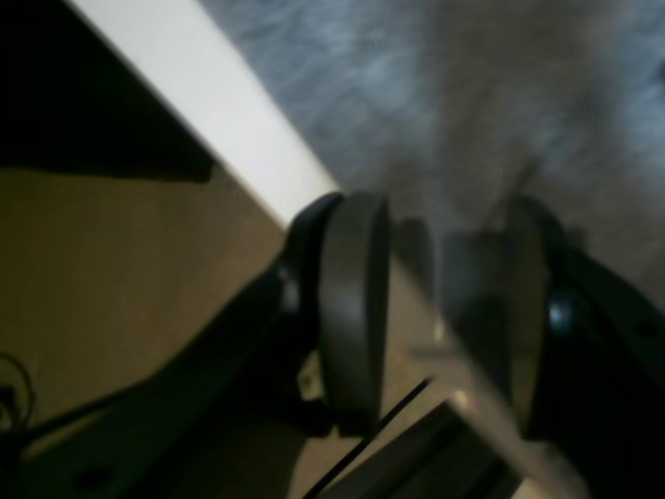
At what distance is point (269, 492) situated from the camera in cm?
8.4

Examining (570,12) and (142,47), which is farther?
(142,47)

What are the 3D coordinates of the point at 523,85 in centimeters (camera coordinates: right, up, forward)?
(4.9, 4.2, 14.0)

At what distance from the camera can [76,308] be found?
1.63m

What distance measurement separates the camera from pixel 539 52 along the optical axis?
137 mm

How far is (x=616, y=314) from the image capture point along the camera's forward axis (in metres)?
0.07

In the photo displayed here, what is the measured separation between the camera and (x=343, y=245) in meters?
0.09

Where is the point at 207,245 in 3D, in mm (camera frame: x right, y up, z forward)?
(-266, 5, 1316)

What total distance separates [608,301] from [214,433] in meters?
0.06

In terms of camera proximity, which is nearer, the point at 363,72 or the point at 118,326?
the point at 363,72

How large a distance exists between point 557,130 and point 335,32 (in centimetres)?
7.7

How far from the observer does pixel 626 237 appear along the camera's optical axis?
0.11 m

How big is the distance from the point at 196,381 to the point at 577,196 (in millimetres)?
92

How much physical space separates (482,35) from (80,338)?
65.57 inches

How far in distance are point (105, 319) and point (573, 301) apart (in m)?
1.61

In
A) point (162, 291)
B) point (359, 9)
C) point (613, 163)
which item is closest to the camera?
point (613, 163)

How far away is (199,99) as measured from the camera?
21.0 centimetres

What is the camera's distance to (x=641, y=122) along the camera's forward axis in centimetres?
12.2

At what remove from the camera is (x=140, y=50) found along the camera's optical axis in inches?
8.87

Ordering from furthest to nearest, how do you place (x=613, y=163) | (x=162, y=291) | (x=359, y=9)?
(x=162, y=291) → (x=359, y=9) → (x=613, y=163)

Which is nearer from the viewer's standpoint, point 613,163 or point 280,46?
point 613,163

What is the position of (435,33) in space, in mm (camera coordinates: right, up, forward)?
(29, 60, 157)

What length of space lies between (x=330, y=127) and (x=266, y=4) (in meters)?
0.04
